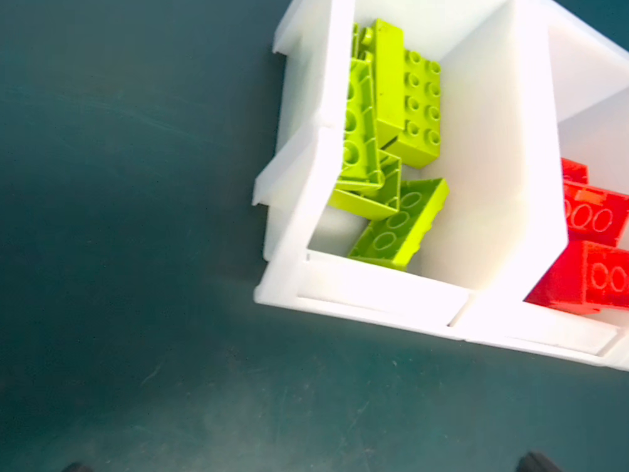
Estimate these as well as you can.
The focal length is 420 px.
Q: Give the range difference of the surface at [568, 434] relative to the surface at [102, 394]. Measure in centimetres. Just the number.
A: 12.0
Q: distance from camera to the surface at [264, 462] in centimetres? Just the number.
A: 19.1
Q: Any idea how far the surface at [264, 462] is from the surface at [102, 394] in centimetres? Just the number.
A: 7.7
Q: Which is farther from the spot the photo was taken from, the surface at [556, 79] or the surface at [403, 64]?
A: surface at [556, 79]
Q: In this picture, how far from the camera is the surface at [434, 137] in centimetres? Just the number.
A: 25.2
